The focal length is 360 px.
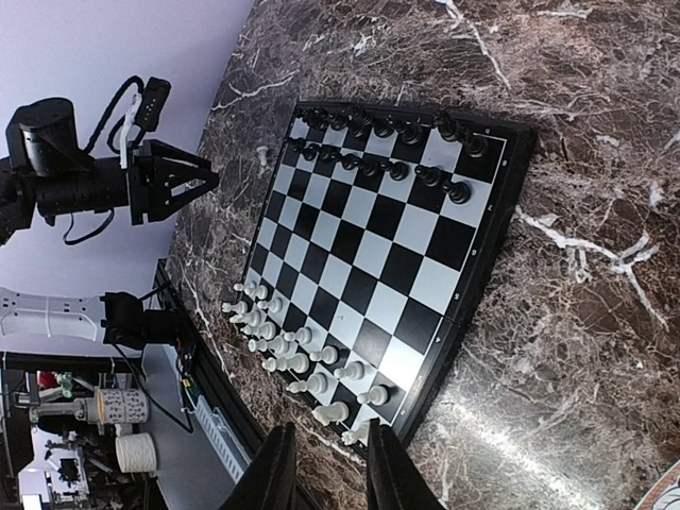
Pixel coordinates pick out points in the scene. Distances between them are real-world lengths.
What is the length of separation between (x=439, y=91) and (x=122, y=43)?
617 mm

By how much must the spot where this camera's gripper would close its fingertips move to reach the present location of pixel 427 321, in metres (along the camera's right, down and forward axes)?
(0.069, -0.006, 0.155)

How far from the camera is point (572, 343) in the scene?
186 millimetres

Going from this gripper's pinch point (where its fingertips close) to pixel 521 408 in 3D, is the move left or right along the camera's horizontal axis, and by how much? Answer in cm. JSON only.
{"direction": "right", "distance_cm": 12.5}

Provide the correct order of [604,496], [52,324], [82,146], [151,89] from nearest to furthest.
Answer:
[604,496] < [151,89] < [52,324] < [82,146]

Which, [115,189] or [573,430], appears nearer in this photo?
[573,430]

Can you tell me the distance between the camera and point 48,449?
2.581 metres

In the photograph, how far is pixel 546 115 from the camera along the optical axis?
21.0 centimetres

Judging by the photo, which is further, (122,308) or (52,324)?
(122,308)

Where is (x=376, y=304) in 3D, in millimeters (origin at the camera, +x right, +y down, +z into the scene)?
(37, 38, 284)

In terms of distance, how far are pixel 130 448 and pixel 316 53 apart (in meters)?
0.876

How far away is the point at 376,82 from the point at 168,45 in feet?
1.661

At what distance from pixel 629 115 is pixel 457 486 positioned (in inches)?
11.20

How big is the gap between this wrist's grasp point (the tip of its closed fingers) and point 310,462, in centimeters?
29.6

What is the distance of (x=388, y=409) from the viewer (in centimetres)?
26.2

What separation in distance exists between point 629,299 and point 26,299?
69.9cm

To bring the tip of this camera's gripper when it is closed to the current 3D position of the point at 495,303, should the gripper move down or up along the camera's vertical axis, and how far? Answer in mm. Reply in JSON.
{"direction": "up", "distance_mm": 20}

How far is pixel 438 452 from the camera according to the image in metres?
0.242

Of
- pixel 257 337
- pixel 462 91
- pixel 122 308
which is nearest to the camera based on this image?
pixel 462 91

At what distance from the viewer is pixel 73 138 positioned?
279 mm

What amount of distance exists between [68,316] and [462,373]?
1.793 ft

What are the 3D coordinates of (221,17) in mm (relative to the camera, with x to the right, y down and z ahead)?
(-223, -490, 617)

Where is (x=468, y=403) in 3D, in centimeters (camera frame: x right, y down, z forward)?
(9.8, 10.4, 23.2)

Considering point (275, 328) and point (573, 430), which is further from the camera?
point (275, 328)

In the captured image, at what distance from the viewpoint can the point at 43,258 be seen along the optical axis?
24.03 inches

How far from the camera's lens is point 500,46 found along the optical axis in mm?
237

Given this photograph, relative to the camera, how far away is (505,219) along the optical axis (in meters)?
0.221
